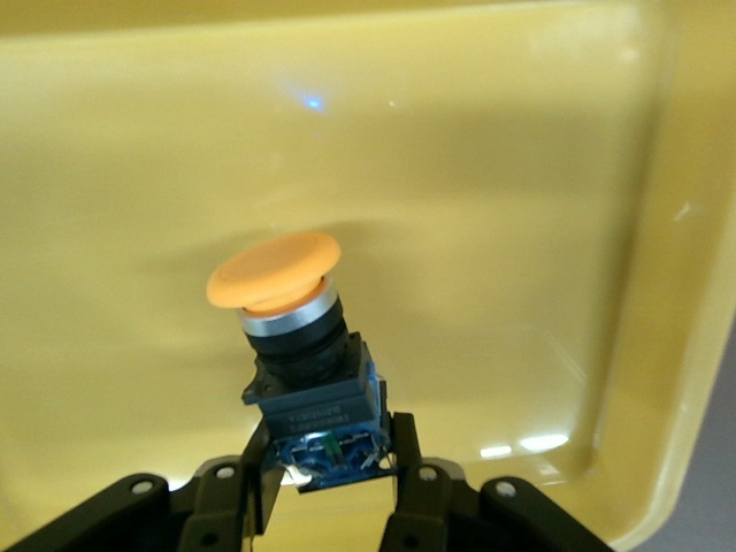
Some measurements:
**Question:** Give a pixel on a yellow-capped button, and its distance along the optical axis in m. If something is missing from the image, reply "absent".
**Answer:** (292,345), 0.124 m

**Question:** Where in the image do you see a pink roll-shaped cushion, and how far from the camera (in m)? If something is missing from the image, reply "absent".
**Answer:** absent

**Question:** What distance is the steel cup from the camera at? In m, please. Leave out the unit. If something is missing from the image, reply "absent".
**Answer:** absent

